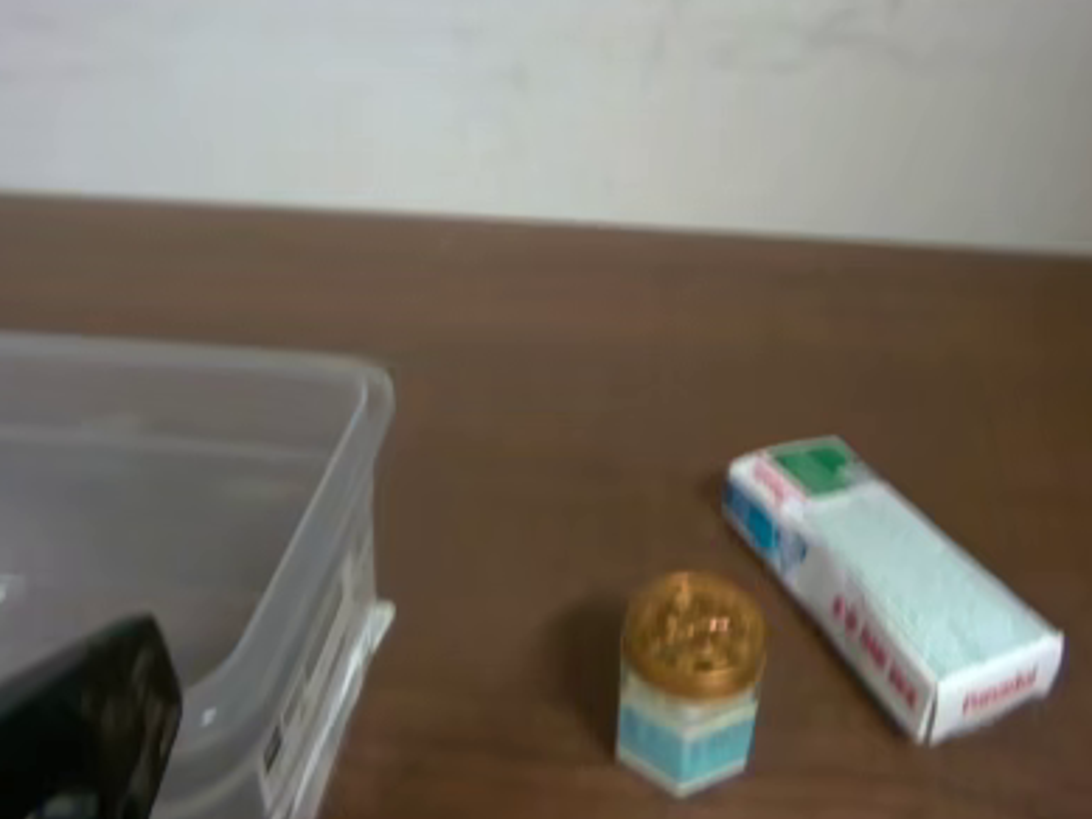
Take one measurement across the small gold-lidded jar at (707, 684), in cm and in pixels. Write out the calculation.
Physical span ≈ 3.7 cm
Endpoints: (623, 682), (757, 686)
Span in the image = √((757 - 623)² + (686 - 682)²) = 134 px
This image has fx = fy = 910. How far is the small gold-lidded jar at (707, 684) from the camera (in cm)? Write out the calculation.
Distance = focal length × physical span / span in the image = 910 × 3.7 / 134 = 25.1 cm
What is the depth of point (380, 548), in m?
0.346
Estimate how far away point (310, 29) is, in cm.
56.9
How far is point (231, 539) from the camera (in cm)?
31.9
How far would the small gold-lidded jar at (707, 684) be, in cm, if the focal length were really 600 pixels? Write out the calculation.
Distance = focal length × physical span / span in the image = 600 × 3.7 / 134 = 16.6 cm
